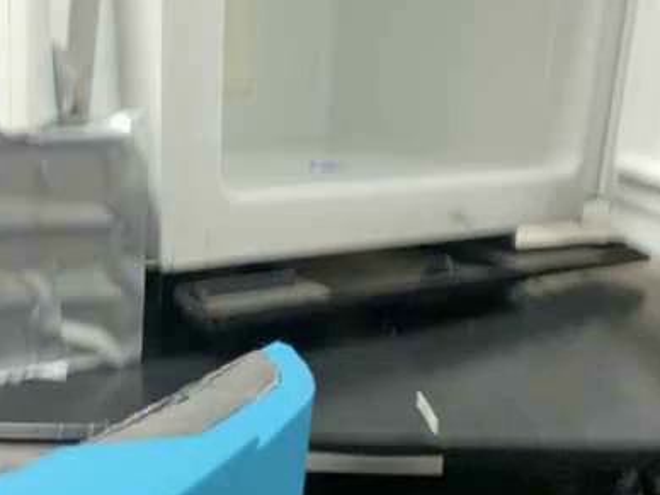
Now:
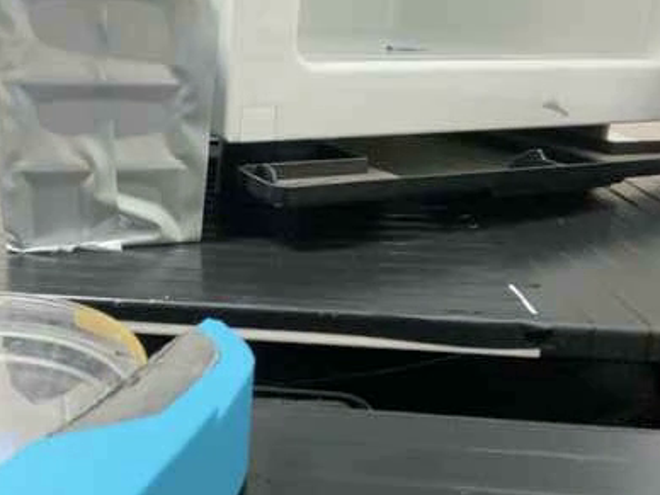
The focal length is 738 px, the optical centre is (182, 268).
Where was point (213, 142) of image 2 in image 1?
[149, 265]
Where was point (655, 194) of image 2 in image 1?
[559, 292]
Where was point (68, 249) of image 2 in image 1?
[17, 374]
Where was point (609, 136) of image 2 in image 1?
[517, 237]
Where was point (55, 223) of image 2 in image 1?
[4, 348]
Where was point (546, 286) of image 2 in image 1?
[450, 397]
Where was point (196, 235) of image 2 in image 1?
[136, 355]
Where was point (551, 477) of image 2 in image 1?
out of view
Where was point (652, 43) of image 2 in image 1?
[547, 153]
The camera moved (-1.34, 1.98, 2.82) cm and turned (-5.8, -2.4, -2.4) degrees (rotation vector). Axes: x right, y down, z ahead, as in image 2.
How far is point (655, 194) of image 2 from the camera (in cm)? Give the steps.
Same point in image 1: (559, 292)
Lens distortion: too large to triangulate
Estimated depth: about 41.4 cm
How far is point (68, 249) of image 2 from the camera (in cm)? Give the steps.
Same point in image 1: (17, 374)
Lens distortion: small
Without the rotation = (17, 374) rotated by (5.8, 2.4, 2.4) degrees = (48, 292)
Shift in y = 292 - 249 = 43 px
Pixels from centre = 292 - 268 = 24 px
Depth = (focal length * move down - pixels from centre * move ahead) / shift = (738 * 1.98 - 24 * 2.82) / 43 = (1461.24 - 67.68) / 43 = 1393.56 / 43 = 32.4 cm
